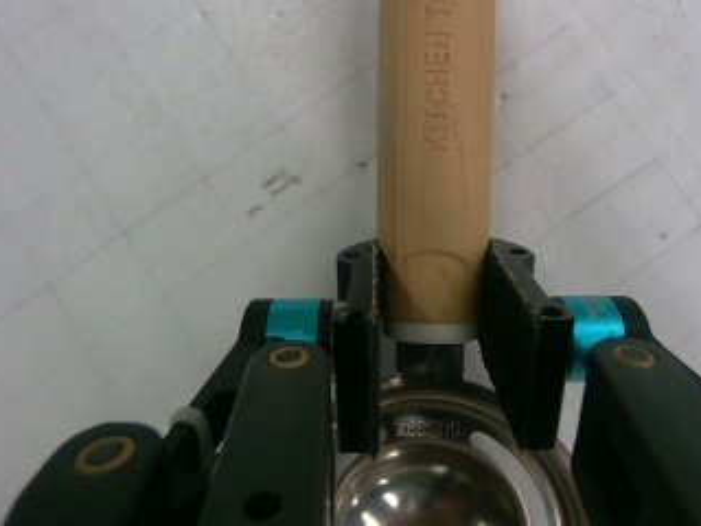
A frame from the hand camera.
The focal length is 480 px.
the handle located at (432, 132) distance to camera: 9.1cm
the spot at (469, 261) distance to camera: 9.3cm
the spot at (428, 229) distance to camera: 9.3cm
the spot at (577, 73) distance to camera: 11.3cm
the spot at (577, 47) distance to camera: 11.3cm
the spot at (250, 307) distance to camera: 8.6cm
